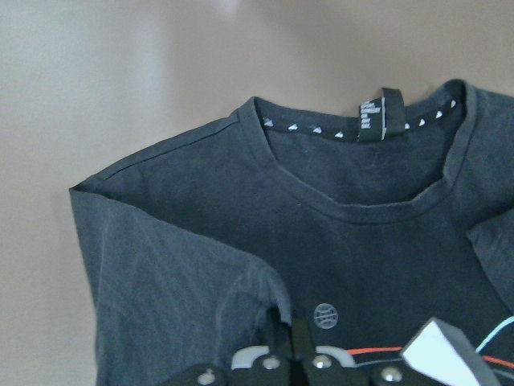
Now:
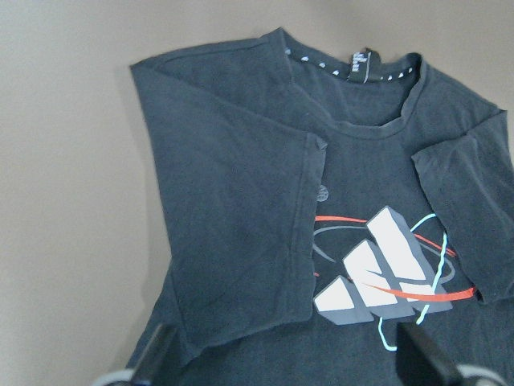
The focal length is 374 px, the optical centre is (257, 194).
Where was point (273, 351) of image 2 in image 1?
out of view
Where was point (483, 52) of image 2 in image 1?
out of view
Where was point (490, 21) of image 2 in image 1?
out of view
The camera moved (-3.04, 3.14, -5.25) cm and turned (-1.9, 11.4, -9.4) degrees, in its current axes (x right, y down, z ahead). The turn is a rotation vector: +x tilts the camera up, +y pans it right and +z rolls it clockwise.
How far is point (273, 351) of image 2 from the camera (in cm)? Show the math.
Same point in image 1: out of view, so can't triangulate
Depth ~ 31.0 cm
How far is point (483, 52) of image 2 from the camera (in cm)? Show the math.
Same point in image 1: out of view, so can't triangulate
Depth ~ 54.1 cm
